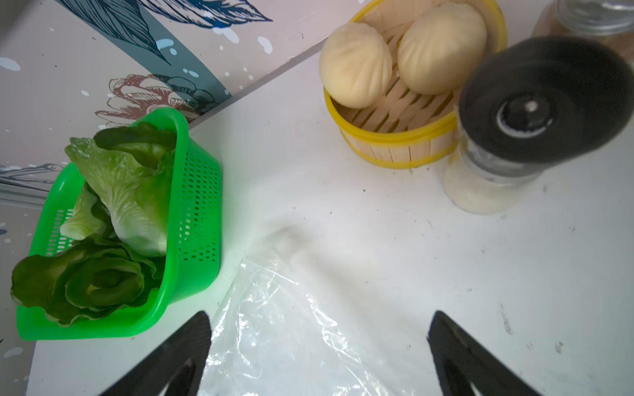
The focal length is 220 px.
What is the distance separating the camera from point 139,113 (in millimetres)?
455

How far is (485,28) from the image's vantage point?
18.9 centimetres

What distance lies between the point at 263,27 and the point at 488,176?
0.381m

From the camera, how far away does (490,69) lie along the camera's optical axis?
0.117 metres

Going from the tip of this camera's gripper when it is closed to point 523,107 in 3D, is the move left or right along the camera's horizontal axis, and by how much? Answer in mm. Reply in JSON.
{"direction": "right", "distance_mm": 102}

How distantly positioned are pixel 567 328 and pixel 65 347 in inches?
30.79

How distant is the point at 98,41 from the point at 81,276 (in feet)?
1.063

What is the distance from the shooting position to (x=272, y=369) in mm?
260

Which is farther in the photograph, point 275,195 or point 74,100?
point 74,100

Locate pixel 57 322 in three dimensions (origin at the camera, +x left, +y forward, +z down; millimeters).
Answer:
(306, 261, 139)

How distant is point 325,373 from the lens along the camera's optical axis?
0.235 meters

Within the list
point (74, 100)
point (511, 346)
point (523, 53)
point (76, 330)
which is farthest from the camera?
point (74, 100)

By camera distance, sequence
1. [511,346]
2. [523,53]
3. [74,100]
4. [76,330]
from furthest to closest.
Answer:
1. [74,100]
2. [76,330]
3. [511,346]
4. [523,53]

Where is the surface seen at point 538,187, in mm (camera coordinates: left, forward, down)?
(-196, 197, -7)

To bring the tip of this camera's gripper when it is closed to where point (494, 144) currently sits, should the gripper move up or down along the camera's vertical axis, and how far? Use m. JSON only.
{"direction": "up", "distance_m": 0.075}

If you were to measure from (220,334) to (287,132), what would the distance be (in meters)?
0.279

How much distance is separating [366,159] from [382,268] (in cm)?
11.5

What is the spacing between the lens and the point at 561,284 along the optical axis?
177 mm

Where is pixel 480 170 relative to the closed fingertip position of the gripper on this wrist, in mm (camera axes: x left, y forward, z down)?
(-102, 44, -66)

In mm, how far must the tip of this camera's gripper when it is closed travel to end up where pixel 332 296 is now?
165

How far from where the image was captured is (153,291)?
12.48 inches

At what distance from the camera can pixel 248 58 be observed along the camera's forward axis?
0.394m

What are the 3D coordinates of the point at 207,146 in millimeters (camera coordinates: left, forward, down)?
(202, 406, -84)

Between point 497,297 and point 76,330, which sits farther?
point 76,330

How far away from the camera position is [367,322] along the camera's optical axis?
0.230 meters

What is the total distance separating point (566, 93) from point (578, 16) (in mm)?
56

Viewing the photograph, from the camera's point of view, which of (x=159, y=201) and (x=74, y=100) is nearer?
(x=159, y=201)
